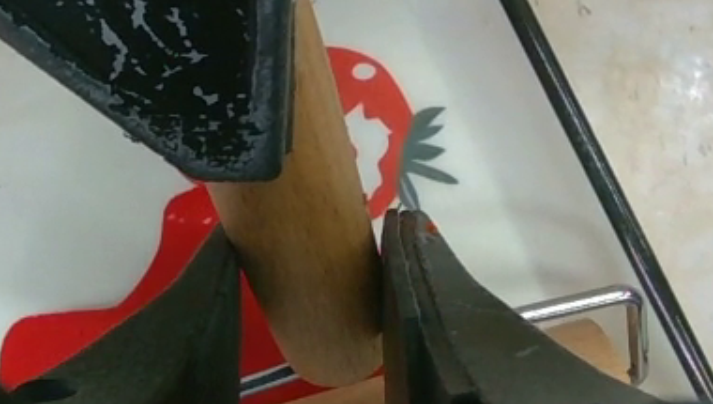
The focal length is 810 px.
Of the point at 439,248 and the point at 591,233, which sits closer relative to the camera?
the point at 439,248

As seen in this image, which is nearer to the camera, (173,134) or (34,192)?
(173,134)

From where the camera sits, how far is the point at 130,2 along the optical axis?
0.086 m

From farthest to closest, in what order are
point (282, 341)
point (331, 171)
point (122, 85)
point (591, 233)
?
point (591, 233) > point (282, 341) > point (331, 171) > point (122, 85)

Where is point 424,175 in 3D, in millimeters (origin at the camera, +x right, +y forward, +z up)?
(16, 199, 7)

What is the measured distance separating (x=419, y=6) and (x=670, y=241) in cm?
8.3

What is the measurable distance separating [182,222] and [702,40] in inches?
5.37

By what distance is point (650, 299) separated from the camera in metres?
0.186

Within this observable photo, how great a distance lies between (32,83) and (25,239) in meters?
0.041

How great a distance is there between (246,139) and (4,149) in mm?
133

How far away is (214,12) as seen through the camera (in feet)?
0.284

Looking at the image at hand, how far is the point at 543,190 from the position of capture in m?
0.197

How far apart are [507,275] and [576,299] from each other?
1.7 centimetres

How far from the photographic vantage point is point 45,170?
8.13 inches

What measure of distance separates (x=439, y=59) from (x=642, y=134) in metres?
0.052

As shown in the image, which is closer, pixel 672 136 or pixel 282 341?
pixel 282 341

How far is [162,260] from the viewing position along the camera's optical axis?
0.202 metres

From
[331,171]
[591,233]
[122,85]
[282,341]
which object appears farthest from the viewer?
[591,233]

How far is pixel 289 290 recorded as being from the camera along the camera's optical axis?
0.133 metres

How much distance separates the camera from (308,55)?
113mm

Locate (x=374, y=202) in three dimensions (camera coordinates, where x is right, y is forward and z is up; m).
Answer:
(0.004, 0.199, 0.000)

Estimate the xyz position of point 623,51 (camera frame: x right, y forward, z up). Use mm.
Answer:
(66, 201, 37)

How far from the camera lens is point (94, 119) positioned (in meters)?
0.207
